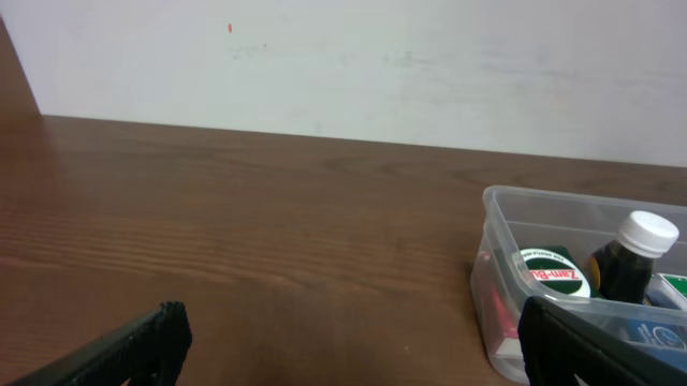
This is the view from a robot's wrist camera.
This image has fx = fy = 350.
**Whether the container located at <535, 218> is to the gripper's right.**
yes

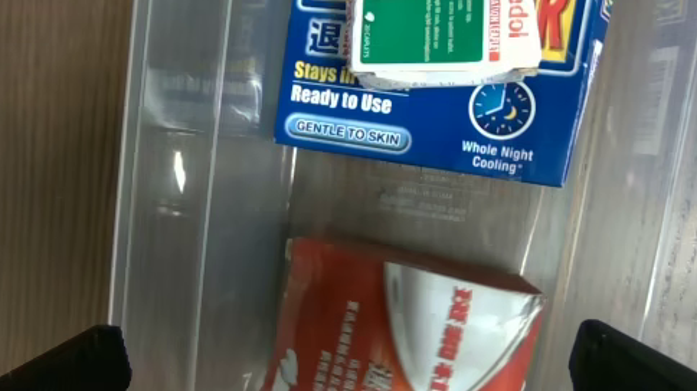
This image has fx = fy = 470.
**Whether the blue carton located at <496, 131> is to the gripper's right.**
yes

